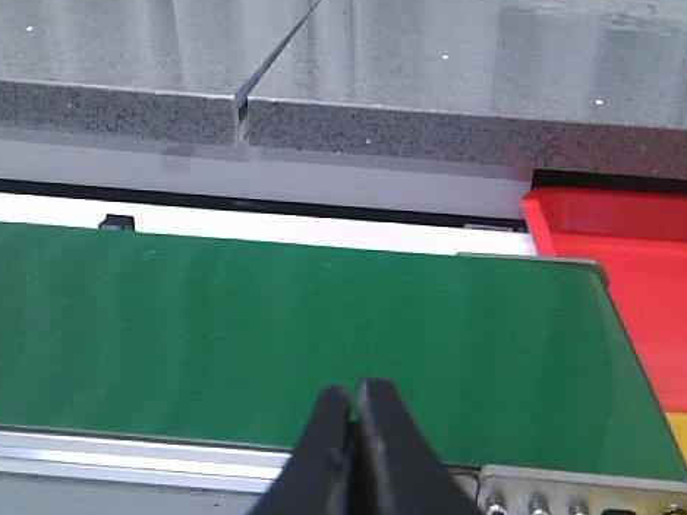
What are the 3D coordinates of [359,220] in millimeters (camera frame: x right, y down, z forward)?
(13, -30, 579)

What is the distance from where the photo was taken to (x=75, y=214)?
55.8 centimetres

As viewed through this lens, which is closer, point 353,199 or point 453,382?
point 453,382

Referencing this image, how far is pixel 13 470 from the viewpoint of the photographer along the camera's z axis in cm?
26.3

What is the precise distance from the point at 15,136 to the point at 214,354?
0.354 m

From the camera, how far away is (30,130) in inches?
21.82

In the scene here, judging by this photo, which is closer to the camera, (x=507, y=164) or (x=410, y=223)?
(x=507, y=164)

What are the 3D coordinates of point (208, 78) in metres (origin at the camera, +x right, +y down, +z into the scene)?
(-0.104, -0.139, 0.557)

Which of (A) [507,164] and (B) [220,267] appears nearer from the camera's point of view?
(B) [220,267]

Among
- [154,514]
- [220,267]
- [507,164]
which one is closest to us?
[154,514]

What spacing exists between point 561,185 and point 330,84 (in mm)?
194

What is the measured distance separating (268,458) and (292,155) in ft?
1.074

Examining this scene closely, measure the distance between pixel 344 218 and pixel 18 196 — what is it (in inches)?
10.27

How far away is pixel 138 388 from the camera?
28.0 cm

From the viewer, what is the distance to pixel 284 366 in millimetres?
296

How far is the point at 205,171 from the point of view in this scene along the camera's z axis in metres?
0.565

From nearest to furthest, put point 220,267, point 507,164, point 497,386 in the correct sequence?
1. point 497,386
2. point 220,267
3. point 507,164

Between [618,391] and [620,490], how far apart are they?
0.055 metres

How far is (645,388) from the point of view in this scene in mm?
295

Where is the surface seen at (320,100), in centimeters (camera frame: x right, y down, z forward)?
(-1.7, -11.5, 52.3)

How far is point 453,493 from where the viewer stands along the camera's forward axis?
8.1 centimetres

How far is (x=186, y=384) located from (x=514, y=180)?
340 millimetres

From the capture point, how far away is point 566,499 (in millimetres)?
249
